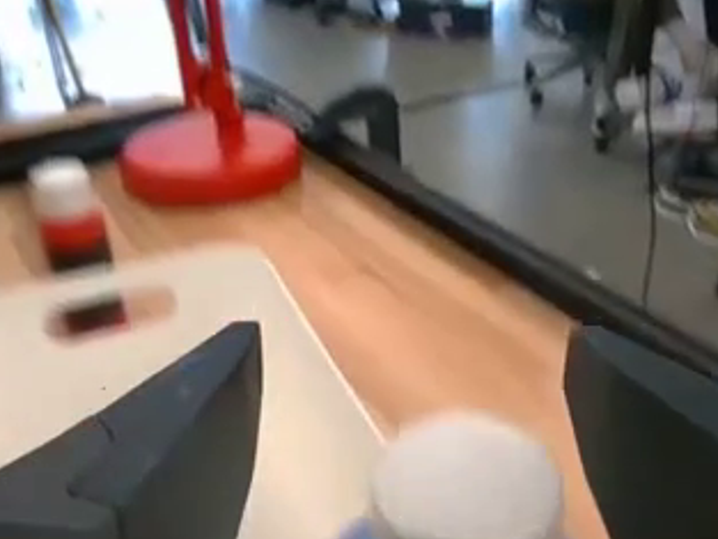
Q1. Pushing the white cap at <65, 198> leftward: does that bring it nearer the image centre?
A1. No.

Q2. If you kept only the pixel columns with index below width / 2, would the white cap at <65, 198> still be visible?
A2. Yes.

